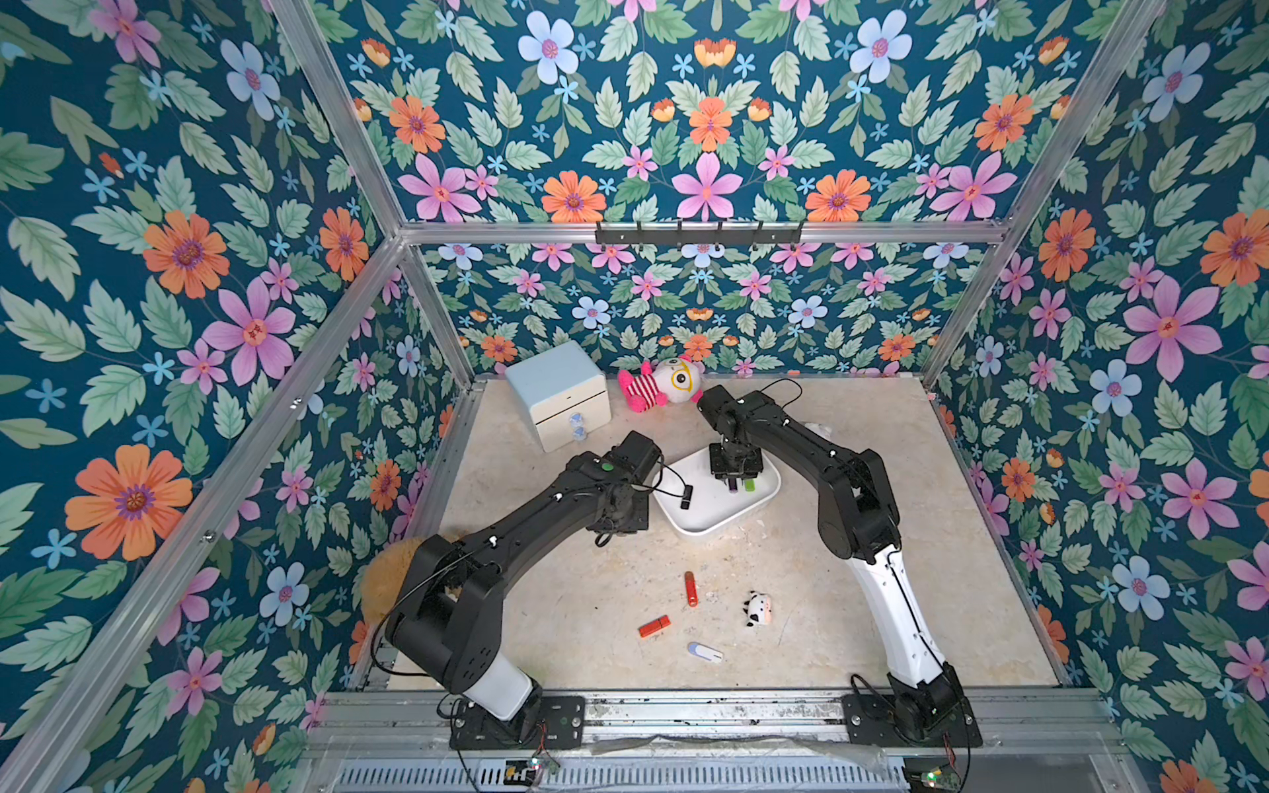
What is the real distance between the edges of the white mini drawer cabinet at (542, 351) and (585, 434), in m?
0.201
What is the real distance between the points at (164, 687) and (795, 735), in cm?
80.4
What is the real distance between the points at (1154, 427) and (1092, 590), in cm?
28.7
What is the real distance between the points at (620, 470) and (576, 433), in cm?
46.0
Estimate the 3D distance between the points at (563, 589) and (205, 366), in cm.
60.8
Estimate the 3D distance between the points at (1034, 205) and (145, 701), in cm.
147.1
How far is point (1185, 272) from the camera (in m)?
0.642
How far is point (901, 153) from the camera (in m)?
0.855
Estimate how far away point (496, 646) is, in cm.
48.5
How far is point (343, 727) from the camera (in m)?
0.768
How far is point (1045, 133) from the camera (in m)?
0.833
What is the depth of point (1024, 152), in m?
0.853
